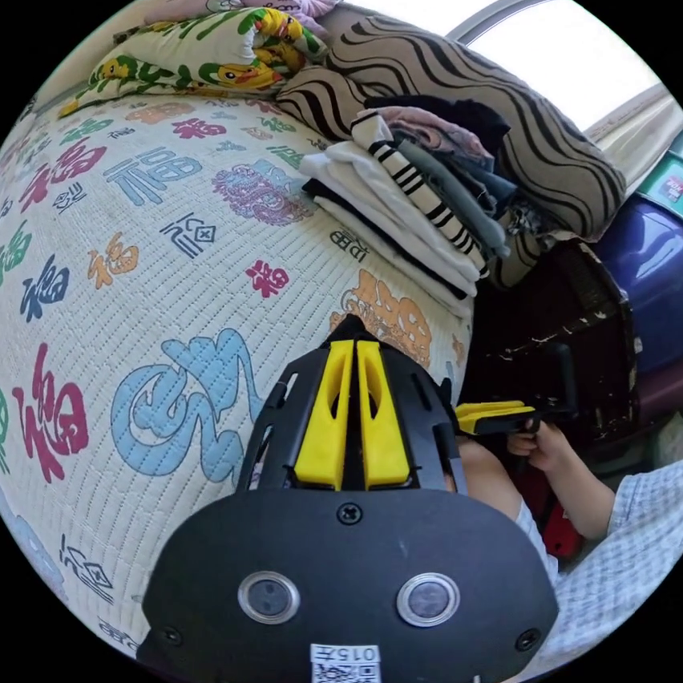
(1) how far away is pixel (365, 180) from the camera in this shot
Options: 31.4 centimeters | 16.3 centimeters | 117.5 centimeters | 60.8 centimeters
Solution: 31.4 centimeters
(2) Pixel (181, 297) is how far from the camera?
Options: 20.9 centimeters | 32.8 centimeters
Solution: 20.9 centimeters
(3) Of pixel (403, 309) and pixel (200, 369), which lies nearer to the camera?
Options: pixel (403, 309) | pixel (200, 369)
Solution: pixel (200, 369)
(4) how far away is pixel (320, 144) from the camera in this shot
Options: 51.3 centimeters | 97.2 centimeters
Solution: 51.3 centimeters
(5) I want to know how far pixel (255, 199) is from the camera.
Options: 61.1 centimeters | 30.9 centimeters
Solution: 30.9 centimeters
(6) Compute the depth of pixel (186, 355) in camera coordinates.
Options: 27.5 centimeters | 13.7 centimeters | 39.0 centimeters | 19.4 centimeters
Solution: 19.4 centimeters
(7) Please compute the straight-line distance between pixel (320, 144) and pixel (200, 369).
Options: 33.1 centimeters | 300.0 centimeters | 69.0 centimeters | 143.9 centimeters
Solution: 69.0 centimeters
